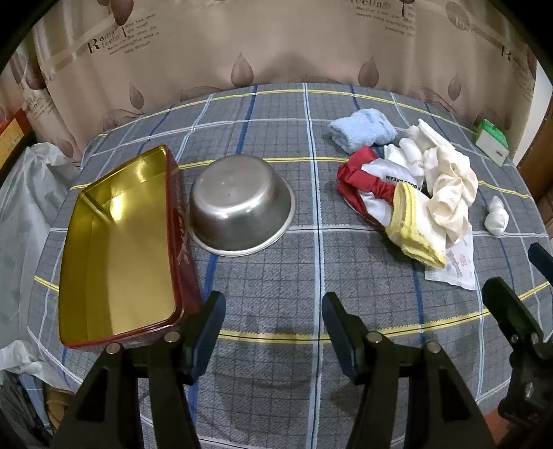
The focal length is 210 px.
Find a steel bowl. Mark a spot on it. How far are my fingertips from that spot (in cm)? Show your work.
Where the fingertips would meet: pixel (272, 293), depth ≈ 13.1 cm
Steel bowl: pixel (241, 203), depth ≈ 19.0 cm
Forward = object depth - fingertip depth = 19.0 - 13.1 = 5.9 cm
Right of the fingertips ≈ -2.9 cm
Down from the fingertips ≈ -6.6 cm
Straight-line distance = √(forward² + right² + down²) = √(5.9² + (-2.9)² + (-6.6)²) = 9.3 cm
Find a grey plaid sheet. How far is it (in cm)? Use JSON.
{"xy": [273, 387], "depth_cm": 14.4}
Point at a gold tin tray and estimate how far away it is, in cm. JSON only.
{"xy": [127, 278], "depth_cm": 20.4}
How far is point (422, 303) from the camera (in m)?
0.163
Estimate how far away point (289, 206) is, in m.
0.228
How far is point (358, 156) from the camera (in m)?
0.224
